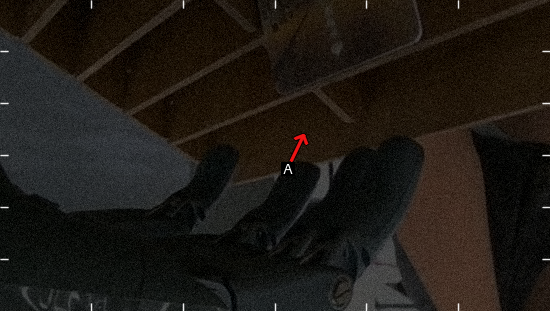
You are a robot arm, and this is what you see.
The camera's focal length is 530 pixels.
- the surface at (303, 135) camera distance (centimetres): 21.2
